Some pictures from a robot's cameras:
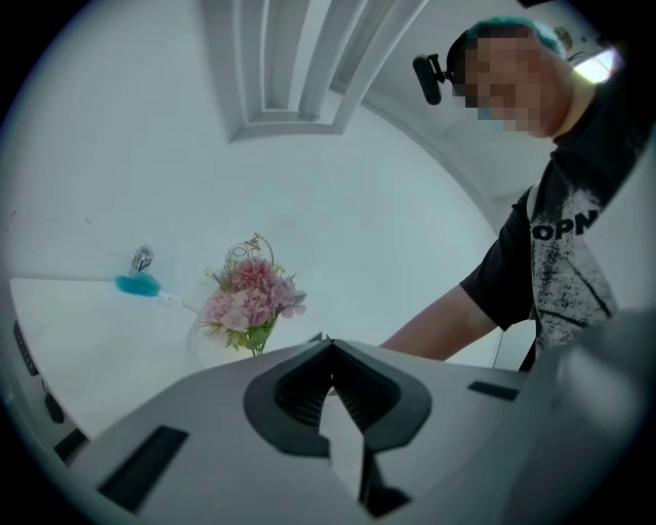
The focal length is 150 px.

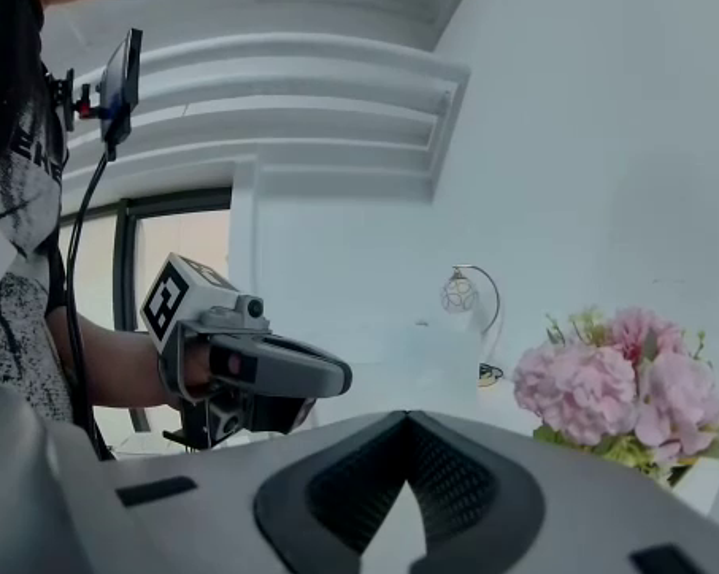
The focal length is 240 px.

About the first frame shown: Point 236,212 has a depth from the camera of 637 mm.
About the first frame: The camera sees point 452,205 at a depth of 1090 mm.
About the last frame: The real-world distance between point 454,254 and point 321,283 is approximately 657 mm.
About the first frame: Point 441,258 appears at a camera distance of 963 mm.
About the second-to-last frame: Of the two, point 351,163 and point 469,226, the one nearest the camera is point 351,163.
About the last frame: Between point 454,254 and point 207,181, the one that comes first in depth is point 454,254.
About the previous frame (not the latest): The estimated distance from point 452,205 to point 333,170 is 1086 mm.
